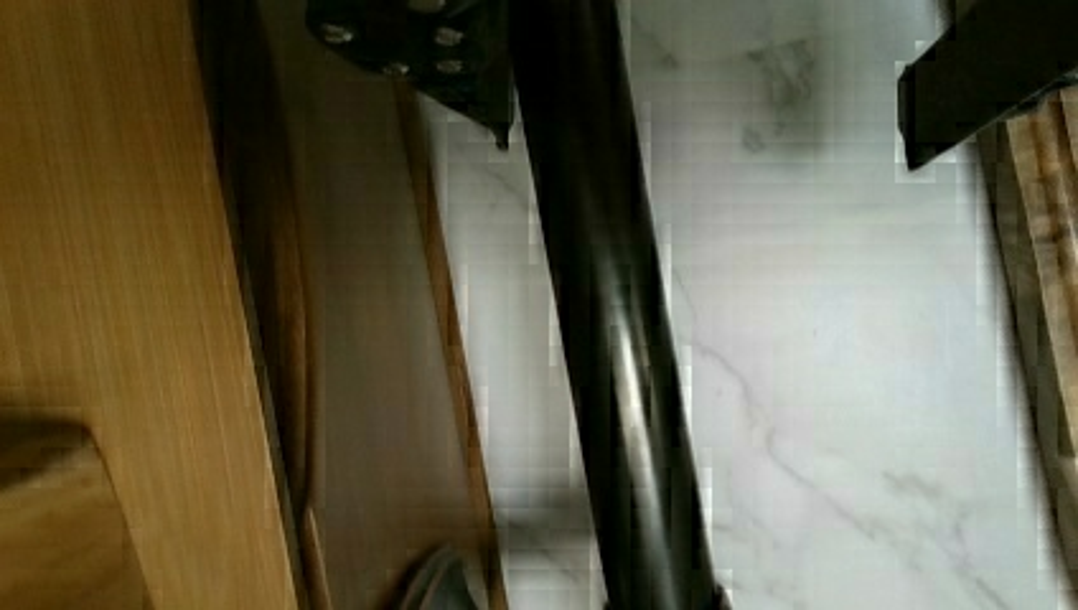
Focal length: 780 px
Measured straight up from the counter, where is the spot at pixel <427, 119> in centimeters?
0.0 centimeters.
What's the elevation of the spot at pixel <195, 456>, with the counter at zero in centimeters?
12.7 centimeters.
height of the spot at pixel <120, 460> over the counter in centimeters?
12.7 centimeters.
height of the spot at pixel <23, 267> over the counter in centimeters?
12.7 centimeters.
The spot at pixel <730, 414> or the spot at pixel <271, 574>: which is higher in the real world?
The spot at pixel <271, 574>.
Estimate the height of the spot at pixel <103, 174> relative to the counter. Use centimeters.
12.7 centimeters.
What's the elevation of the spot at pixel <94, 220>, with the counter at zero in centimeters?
12.7 centimeters.
